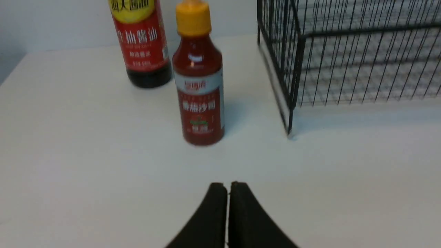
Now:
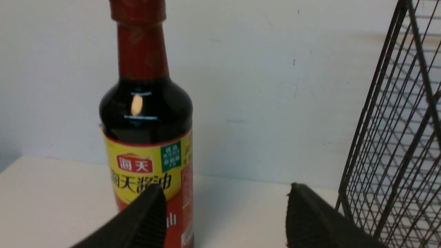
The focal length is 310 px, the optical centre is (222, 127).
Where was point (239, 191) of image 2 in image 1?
hidden
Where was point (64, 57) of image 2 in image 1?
out of view
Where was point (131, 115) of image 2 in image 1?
out of view
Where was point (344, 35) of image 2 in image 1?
out of view
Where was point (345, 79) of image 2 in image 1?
out of view
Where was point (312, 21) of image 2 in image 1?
out of view
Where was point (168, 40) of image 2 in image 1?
out of view
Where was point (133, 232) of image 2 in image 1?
on the gripper
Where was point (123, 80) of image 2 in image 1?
out of view
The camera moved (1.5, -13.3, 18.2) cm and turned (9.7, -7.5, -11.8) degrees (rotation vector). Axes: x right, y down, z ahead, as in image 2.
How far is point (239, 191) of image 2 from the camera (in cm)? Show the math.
Match in image 1: hidden, so can't triangulate
Depth by eye ≈ 39.8 cm
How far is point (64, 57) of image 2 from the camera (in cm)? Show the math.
Match in image 1: out of view, so can't triangulate
Depth by eye ≈ 33.7 cm
